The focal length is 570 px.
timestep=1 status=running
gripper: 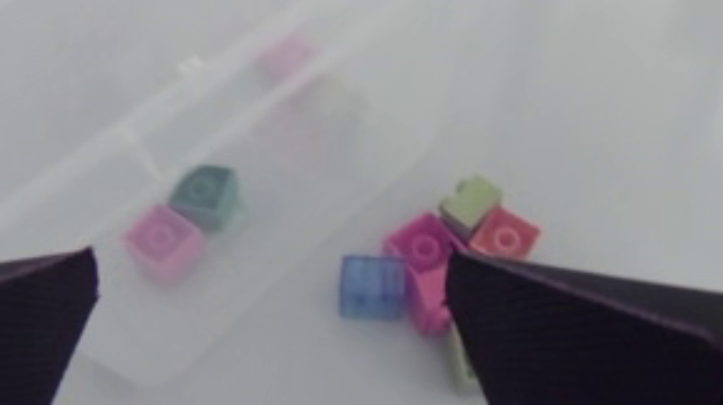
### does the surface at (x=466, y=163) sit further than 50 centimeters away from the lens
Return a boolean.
false

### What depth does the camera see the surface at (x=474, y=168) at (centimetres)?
34.9 centimeters

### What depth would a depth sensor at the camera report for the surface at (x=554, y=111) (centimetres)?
38.0 centimeters

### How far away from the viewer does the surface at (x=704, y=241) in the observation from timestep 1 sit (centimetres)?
31.8 centimeters

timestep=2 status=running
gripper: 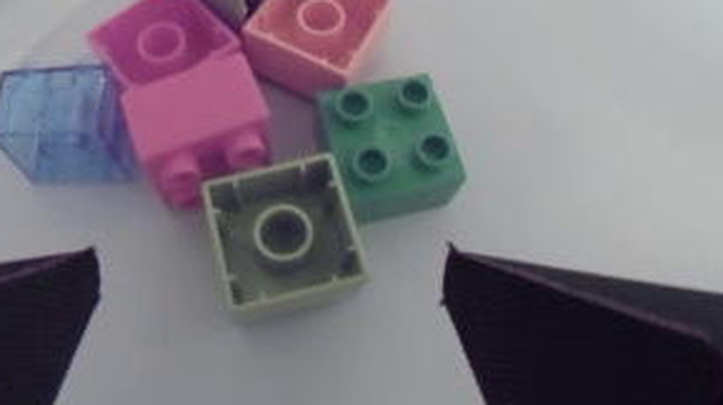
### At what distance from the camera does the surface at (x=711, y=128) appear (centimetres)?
17.9 centimeters

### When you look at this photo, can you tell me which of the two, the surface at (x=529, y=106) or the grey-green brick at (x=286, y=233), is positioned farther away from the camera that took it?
the surface at (x=529, y=106)

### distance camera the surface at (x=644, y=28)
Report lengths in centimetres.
19.1 centimeters

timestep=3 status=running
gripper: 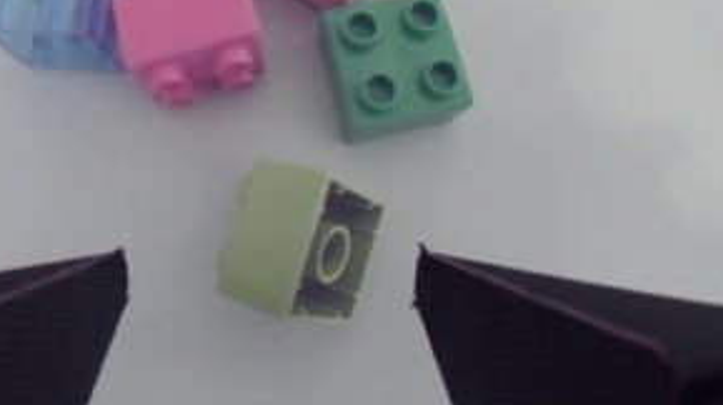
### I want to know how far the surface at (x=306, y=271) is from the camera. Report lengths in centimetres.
12.3 centimeters

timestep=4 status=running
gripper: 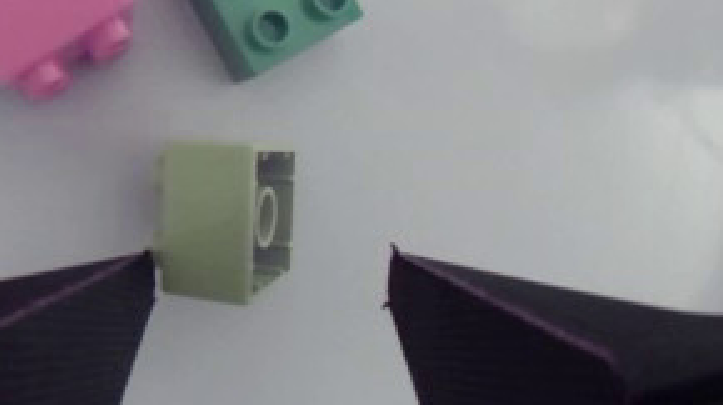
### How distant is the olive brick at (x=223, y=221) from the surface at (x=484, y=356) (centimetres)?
6.0 centimeters

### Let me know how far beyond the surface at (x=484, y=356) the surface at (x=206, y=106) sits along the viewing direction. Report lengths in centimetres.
6.3 centimeters

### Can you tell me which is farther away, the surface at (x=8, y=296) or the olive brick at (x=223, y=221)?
the olive brick at (x=223, y=221)

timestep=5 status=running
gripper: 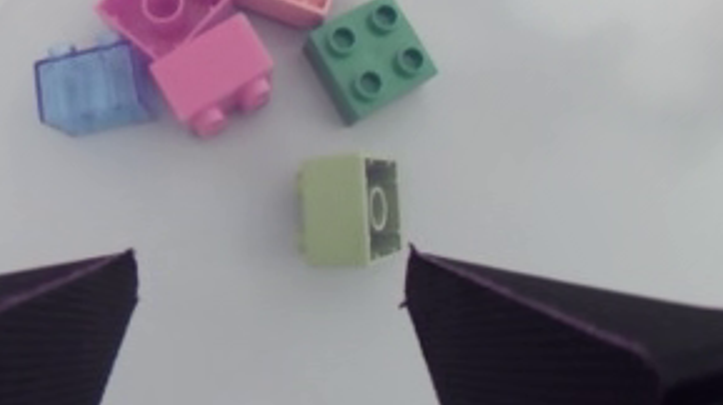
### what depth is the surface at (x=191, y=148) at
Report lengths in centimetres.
18.0 centimeters

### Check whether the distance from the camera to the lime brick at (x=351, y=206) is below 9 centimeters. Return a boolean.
false

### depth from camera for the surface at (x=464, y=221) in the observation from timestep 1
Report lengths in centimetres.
29.0 centimeters

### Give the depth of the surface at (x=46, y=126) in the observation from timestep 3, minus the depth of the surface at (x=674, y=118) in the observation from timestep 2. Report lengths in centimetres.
-3.8 centimeters

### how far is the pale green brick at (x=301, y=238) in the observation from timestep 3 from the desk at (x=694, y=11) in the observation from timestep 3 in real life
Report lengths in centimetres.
16.2 centimeters

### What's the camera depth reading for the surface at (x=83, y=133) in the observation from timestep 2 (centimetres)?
12.3 centimeters

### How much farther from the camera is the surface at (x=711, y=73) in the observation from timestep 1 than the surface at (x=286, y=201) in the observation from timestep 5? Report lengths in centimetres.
22.2 centimeters

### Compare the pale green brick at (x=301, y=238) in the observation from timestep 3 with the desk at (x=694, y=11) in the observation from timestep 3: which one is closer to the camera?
the pale green brick

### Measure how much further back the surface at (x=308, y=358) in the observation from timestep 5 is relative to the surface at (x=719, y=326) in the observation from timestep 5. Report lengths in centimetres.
13.3 centimeters

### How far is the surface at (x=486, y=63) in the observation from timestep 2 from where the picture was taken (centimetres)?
17.5 centimeters

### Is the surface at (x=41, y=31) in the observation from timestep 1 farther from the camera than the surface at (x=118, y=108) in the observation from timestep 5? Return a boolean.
true

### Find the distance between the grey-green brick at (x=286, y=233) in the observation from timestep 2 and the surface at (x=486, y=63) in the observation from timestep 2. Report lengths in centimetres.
8.8 centimeters

